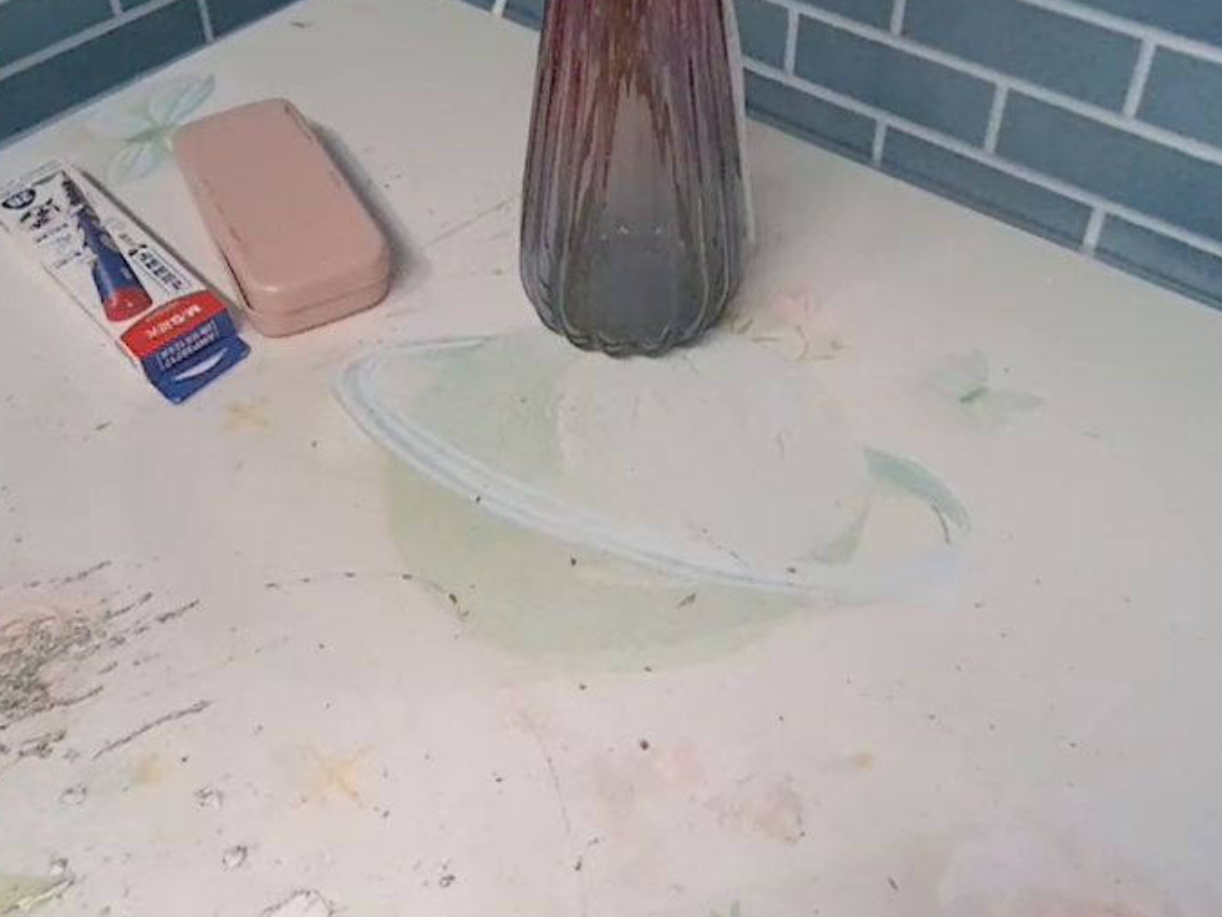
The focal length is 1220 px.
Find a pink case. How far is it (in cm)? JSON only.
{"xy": [284, 216], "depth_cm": 59.2}
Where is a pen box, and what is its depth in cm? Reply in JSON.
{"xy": [140, 290], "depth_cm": 57.9}
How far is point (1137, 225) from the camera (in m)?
0.59
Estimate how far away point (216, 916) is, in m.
0.38
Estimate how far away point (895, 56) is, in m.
0.63
